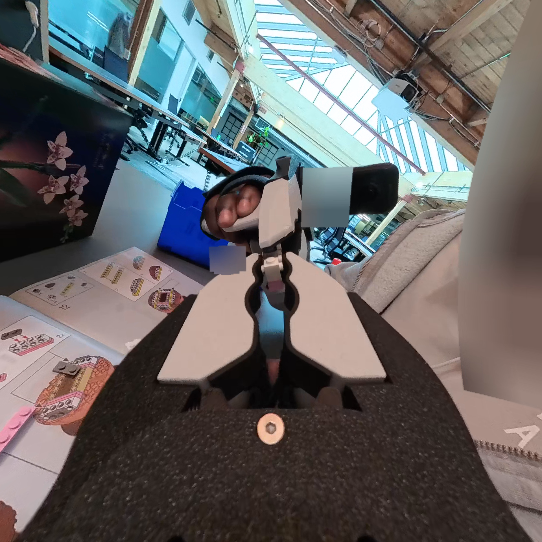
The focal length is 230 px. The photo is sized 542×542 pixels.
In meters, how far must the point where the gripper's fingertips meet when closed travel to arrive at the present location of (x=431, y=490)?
0.118

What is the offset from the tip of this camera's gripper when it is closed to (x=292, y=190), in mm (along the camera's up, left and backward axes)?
(46, -15, -10)

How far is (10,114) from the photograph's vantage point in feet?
0.579

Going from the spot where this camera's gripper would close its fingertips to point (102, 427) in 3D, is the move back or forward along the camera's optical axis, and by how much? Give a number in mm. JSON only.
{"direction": "back", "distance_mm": 90}

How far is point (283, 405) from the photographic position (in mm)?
254

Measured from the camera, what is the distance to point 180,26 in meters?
4.707

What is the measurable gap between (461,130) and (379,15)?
82.13 inches

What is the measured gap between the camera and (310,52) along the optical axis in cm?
481.1

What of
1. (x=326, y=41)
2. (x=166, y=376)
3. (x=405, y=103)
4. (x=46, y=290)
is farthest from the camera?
(x=326, y=41)

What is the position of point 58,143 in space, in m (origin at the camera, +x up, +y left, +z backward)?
(0.125, 0.209, -0.223)

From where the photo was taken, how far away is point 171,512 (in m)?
0.039

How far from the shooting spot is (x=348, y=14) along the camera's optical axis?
3.152m

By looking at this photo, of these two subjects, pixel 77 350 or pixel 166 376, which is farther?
pixel 77 350

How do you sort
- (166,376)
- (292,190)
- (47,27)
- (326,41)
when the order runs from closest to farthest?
(166,376), (292,190), (47,27), (326,41)

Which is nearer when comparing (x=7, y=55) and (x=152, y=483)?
(x=152, y=483)

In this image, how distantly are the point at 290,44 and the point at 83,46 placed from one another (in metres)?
3.877

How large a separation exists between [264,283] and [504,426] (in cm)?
21.4

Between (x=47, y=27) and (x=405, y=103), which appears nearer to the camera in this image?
(x=47, y=27)

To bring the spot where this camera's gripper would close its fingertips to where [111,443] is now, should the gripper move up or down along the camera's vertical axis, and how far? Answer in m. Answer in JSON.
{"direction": "down", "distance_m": 0.048}

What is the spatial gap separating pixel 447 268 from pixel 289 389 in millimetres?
232

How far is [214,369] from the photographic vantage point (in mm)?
66

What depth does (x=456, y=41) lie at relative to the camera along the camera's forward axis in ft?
9.344

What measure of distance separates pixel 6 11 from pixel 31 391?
38.9 cm

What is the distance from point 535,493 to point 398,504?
0.652ft

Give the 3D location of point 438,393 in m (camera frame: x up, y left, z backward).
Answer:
(-0.032, -0.044, -0.059)

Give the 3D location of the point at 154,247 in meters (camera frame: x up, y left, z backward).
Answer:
(0.046, 0.223, -0.436)

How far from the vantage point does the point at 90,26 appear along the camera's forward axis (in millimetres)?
3556
